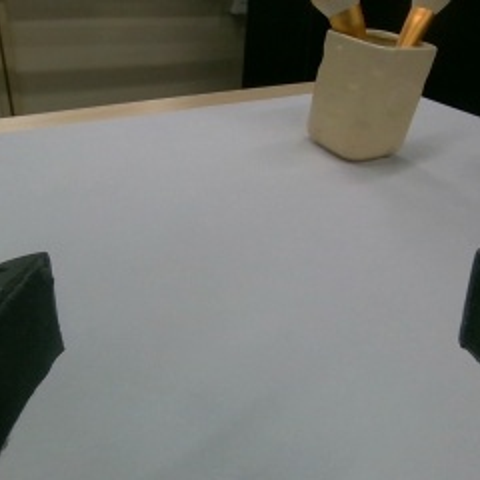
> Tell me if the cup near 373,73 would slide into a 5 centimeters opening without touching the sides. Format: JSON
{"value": false}
